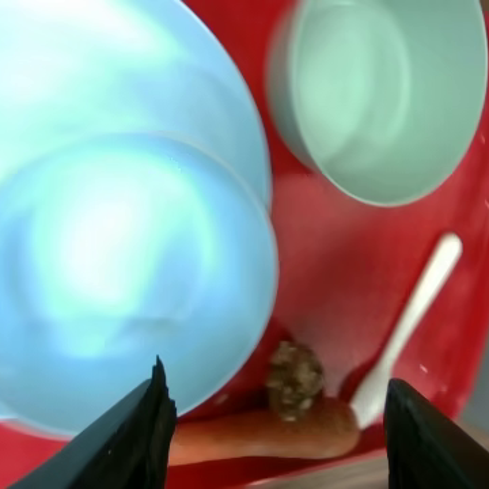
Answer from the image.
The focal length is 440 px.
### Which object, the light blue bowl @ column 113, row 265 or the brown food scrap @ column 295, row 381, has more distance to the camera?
the brown food scrap

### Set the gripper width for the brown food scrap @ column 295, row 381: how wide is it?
roughly 3.1 centimetres

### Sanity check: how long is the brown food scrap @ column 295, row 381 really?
roughly 4.3 centimetres

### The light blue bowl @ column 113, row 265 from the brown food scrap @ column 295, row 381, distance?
roughly 12.0 centimetres

